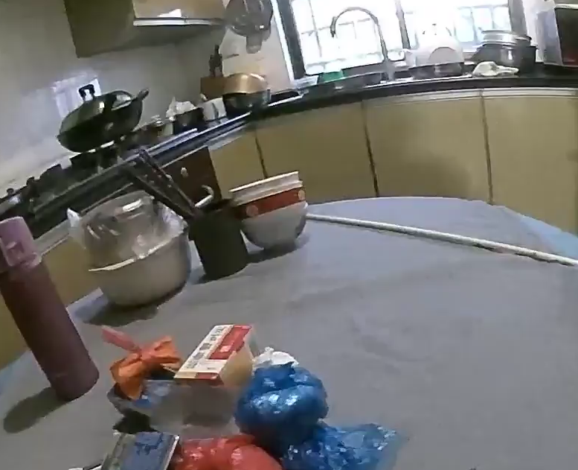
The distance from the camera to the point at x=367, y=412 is 0.3 meters.
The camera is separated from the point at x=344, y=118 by 1.6 meters.
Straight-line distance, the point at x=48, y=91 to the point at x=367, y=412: 1.7 meters.
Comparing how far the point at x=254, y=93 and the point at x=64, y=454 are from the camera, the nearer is the point at x=64, y=454.
